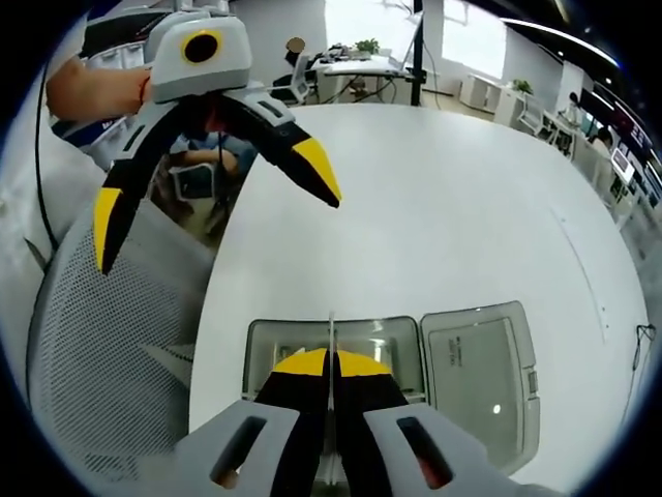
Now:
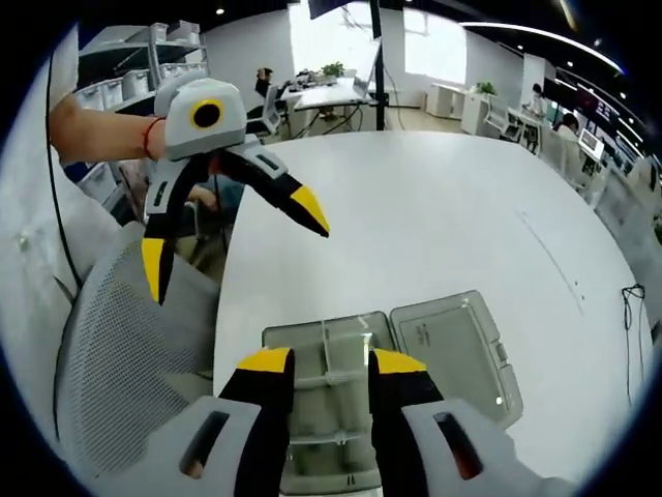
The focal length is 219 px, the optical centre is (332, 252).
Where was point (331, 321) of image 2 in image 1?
[343, 322]
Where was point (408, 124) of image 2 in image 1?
[442, 107]
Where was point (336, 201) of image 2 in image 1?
[362, 171]
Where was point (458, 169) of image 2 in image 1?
[498, 158]
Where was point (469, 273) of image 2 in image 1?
[506, 278]
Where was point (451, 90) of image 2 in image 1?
[487, 83]
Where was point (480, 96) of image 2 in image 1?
[516, 94]
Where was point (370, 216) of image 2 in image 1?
[401, 193]
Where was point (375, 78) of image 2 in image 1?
[414, 53]
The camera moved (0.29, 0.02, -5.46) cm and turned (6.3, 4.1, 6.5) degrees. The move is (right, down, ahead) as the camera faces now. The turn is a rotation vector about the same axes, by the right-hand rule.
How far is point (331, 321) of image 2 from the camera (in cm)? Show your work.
Match in image 1: (343, 322)
Lens distortion: small
Without the rotation = (343, 322) rotated by (-6.3, -4.1, -6.5) degrees = (337, 348)
Disparity in y = 348 - 321 = 27 px
Pixels from centre = 348 - 252 = 96 px
Depth = (focal length * move down - pixels from centre * move ahead) / disparity = (219 * 0.02 - 96 * (-5.46)) / 27 = (4.38 - (-524.16)) / 27 = 528.54 / 27 = 19.6 cm
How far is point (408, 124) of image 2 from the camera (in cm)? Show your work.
Match in image 1: (442, 107)
Lens distortion: too large to triangulate
Depth by eye ≈ 299.2 cm
